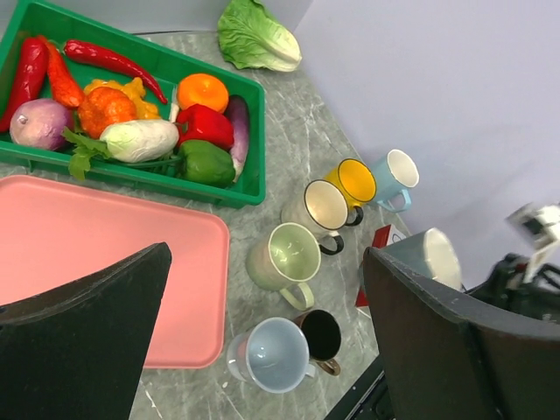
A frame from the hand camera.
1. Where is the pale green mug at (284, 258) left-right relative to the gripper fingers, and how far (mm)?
The lateral shift required before the jaws line up with the pale green mug at (284, 258) is 13 millimetres to the right.
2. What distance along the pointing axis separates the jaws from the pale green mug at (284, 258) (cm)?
The along-axis distance from the fingertips to the pale green mug at (284, 258) works out to 22.3 centimetres.
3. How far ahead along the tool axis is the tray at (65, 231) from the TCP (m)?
Only counting the approach direction, the tray at (65, 231) is forward of the fingertip plane by 0.171 metres.
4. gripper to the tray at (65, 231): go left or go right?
With respect to the fingers, the tray at (65, 231) is located on the left.
